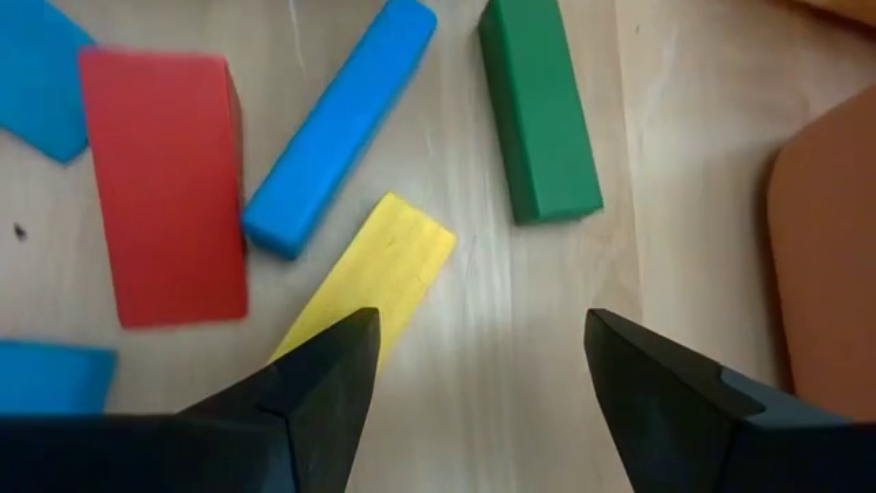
Along the approach axis only, how far from the fingertips to the green bar at pixel column 539, row 111?
=> 0.05 m
Before grasping the yellow block at pixel column 370, row 267, what lateral and vertical alignment move is needed?
=> 0.03 m left; 0.01 m up
How far does the green bar at pixel column 539, row 111 sit to either side of the jaws?
=> 0.02 m right
Say how the jaws should travel, in their own frame, to arrive at the red block at pixel column 163, row 185.
=> 0.07 m left; 0.03 m up; 0.00 m forward
Does the end effector need a leftward or rightward shift to align with the blue bar at pixel column 342, row 123?
=> left
How far vertically does the blue bar at pixel column 342, row 123 sit from the gripper's forward line, in the gripper's own frame?
=> 0.05 m up
